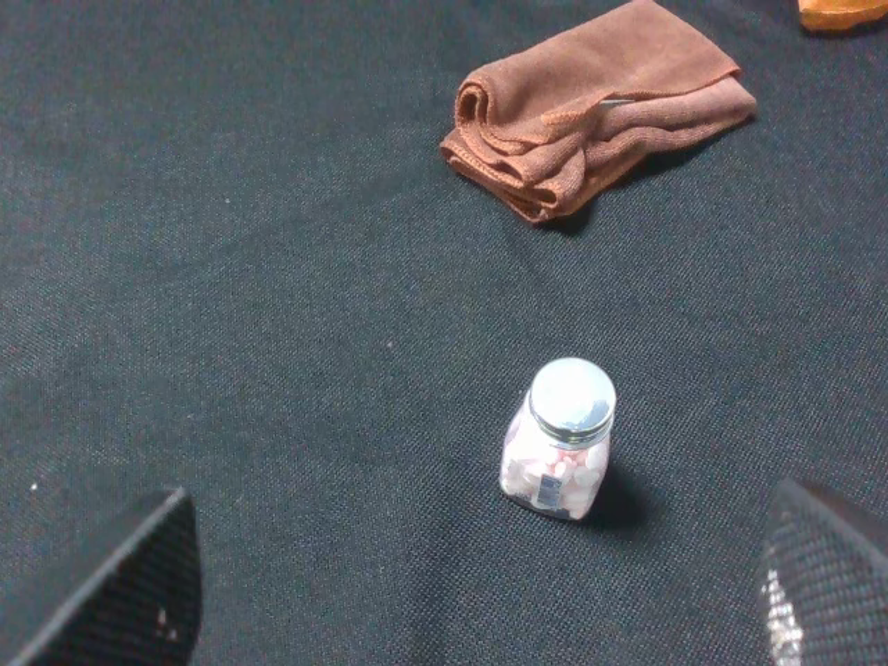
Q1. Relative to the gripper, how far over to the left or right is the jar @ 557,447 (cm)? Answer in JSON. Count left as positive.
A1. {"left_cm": -3.6}

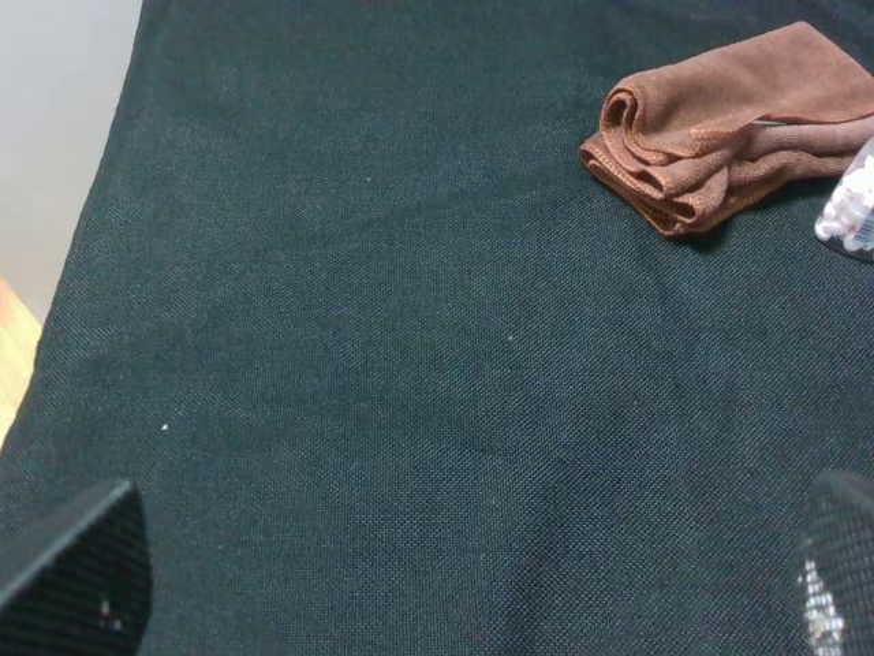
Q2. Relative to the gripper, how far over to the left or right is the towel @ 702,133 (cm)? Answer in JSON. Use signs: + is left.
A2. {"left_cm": -13.2}

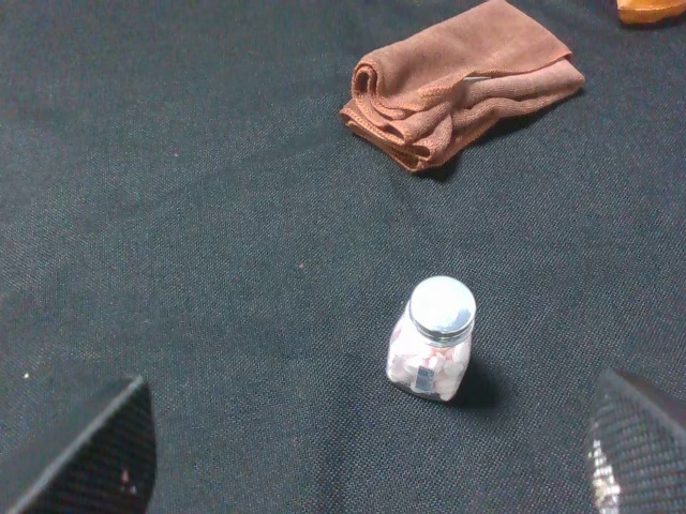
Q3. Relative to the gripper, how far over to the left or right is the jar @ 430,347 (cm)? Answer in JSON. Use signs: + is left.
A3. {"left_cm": -3.7}

